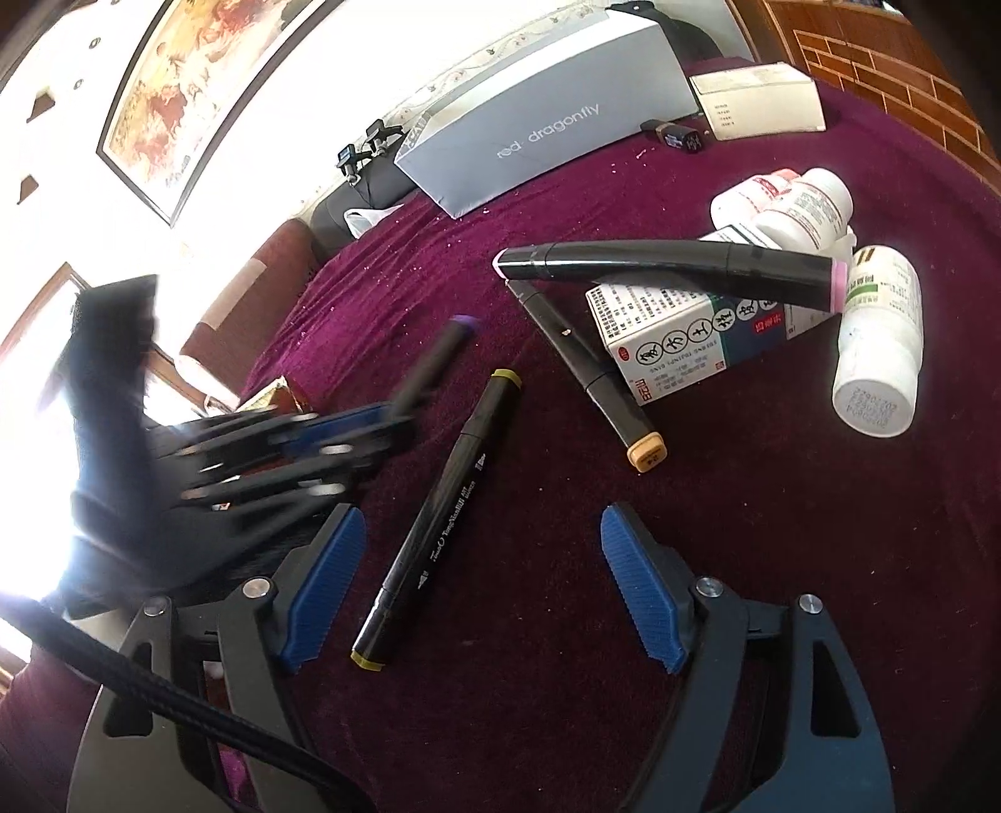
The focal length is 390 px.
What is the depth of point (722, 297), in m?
0.099
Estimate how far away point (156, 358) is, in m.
2.367
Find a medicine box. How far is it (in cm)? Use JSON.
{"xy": [682, 341], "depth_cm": 11.2}
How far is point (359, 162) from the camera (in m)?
1.325
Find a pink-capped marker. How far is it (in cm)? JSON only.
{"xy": [676, 266], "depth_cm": 10.1}
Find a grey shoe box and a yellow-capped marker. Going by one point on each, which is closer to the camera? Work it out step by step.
Grey shoe box: at (538, 119), depth ≈ 26.4 cm
Yellow-capped marker: at (438, 520), depth ≈ 14.9 cm
Compare the depths: 14.9 < 26.4
Closer: yellow-capped marker
